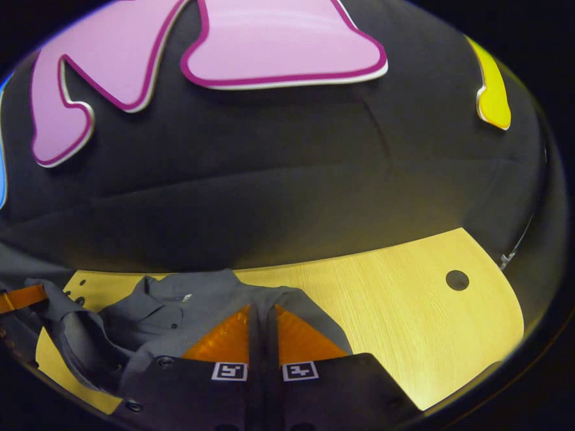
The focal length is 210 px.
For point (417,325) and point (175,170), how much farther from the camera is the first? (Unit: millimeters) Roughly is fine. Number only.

56

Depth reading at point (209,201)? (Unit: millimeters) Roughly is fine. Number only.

205

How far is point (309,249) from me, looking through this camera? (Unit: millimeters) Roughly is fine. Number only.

321

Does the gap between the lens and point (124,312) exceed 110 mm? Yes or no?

yes

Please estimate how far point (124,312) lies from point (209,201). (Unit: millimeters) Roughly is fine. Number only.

303

